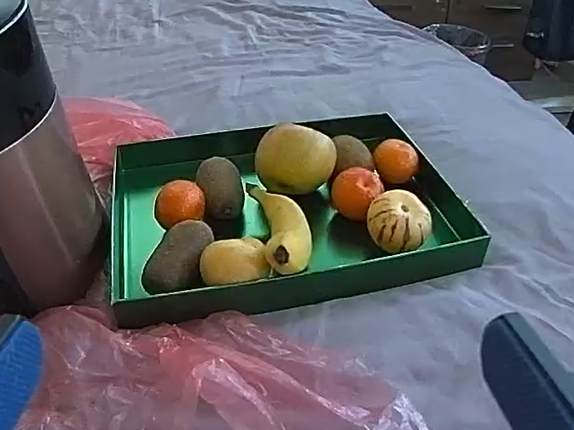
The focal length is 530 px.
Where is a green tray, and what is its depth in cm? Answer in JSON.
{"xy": [355, 264], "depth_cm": 37.3}
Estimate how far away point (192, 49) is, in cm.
80.1
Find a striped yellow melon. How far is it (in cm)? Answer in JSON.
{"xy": [397, 217], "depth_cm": 40.2}
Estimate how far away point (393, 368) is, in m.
0.314
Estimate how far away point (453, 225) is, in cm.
44.1
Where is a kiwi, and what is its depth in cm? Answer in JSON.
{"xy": [175, 264], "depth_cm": 37.7}
